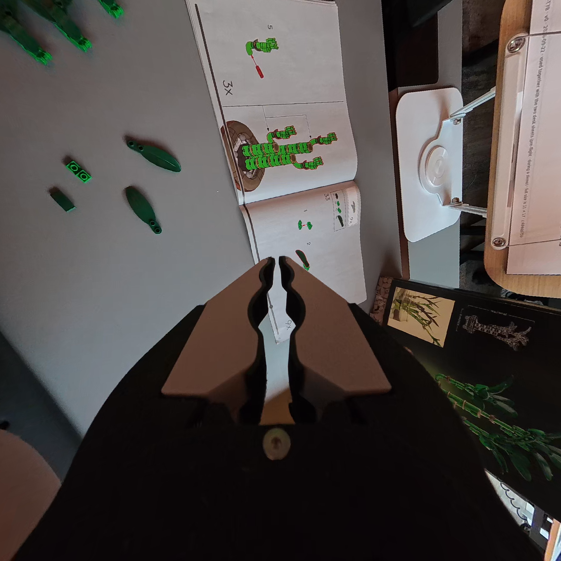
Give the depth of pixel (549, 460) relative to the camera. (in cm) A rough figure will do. 23 cm
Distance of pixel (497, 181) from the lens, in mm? 263 mm
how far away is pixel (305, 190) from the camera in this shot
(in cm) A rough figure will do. 31 cm
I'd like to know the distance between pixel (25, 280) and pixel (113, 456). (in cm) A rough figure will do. 24 cm
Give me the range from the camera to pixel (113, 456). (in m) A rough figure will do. 0.05 m
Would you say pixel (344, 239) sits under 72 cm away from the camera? Yes
